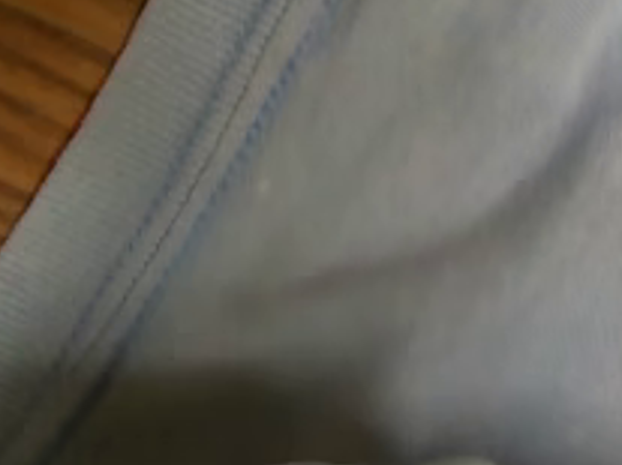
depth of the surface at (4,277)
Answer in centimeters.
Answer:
15.6 cm
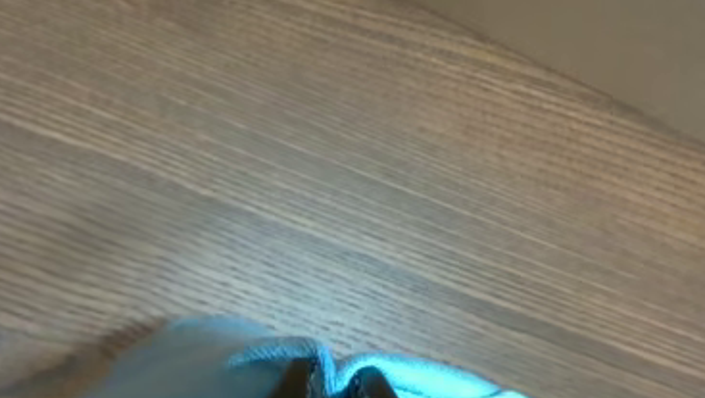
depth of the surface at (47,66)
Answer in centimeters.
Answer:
30.3 cm
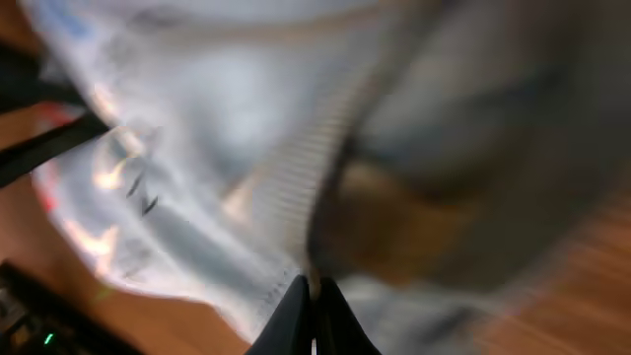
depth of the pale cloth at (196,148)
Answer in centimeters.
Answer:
16.5 cm
